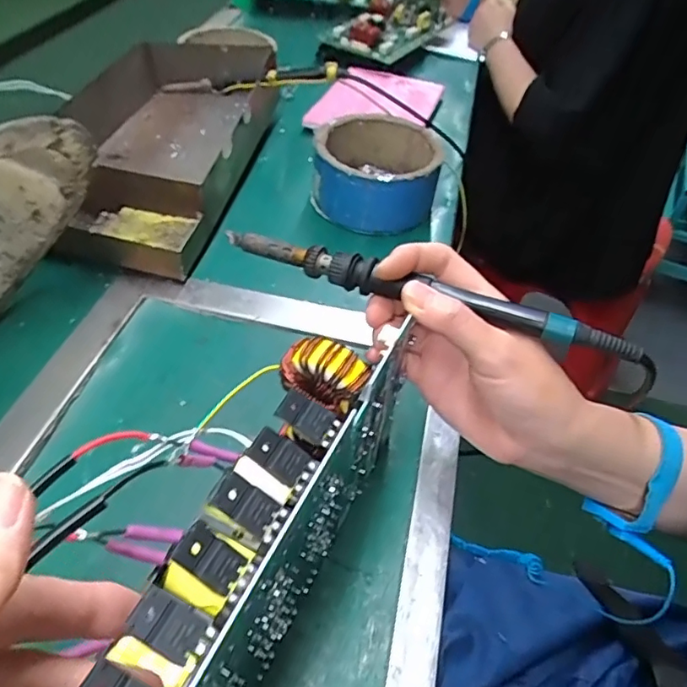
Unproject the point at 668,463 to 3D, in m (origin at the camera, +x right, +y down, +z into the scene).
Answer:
(0.182, 0.067, 0.302)

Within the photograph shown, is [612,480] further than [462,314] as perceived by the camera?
Yes

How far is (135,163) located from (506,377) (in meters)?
0.47

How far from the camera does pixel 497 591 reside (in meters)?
0.41

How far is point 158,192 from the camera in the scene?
441mm

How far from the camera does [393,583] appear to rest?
30.8 cm

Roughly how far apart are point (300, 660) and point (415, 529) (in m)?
0.10

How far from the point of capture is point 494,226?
1030 mm

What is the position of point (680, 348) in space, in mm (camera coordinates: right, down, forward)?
(992, 14, 1587)

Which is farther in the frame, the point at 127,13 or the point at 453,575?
the point at 127,13

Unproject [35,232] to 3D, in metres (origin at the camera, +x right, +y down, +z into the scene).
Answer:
(-0.228, -0.082, 0.399)

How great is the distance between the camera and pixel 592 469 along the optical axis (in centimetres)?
29.4

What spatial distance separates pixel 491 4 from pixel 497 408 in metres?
0.83

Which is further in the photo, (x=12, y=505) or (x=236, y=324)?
(x=236, y=324)

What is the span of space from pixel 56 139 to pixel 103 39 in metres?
1.24

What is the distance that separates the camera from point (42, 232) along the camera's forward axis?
1.312 feet

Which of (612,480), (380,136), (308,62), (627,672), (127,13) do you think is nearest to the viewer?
(612,480)

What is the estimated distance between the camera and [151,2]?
4.155 feet

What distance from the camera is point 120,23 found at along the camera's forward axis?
49.97 inches

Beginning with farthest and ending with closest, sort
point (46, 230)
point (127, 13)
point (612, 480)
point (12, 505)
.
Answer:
point (127, 13)
point (46, 230)
point (612, 480)
point (12, 505)

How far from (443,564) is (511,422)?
3.94 inches

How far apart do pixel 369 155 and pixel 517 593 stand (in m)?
0.44

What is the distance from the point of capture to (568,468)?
0.958 feet
